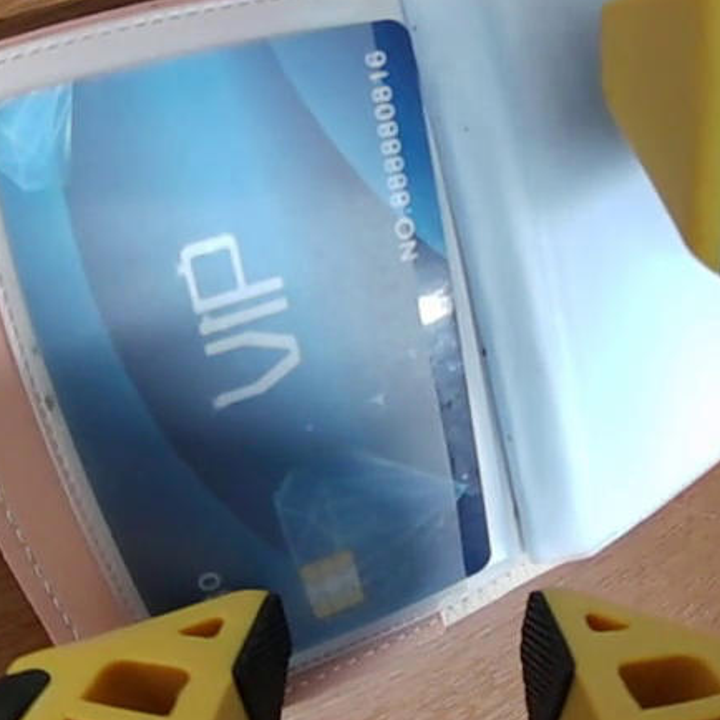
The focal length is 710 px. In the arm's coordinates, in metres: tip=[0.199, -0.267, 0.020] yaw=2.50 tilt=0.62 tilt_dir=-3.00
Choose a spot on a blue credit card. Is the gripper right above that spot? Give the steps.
Blue credit card: at (228, 322)
Spot straight below the gripper: (404, 585)
Offset right in the image ≈ -0.025 m
Offset up in the image ≈ 0.041 m
Image right, in the arm's axes = (cos(yaw), sin(yaw)) = (cos(2.50), sin(2.50)) = (-0.801, 0.598)
Image up, in the arm's axes = (-sin(yaw), cos(yaw)) = (-0.598, -0.801)
Move = offset right * image right + offset up * image up = -0.025 * (-0.801, 0.598) + 0.041 * (-0.598, -0.801) = (-0.004, -0.048) m
Target = tip + move = (0.199, -0.267) + (-0.004, -0.048) = (0.195, -0.315) m
Distance to move = sqrt((-0.004)^2 + (-0.048)^2) = 0.048 m
Lined up (within 0.02 m)? 0.048 >= 0.02, so no
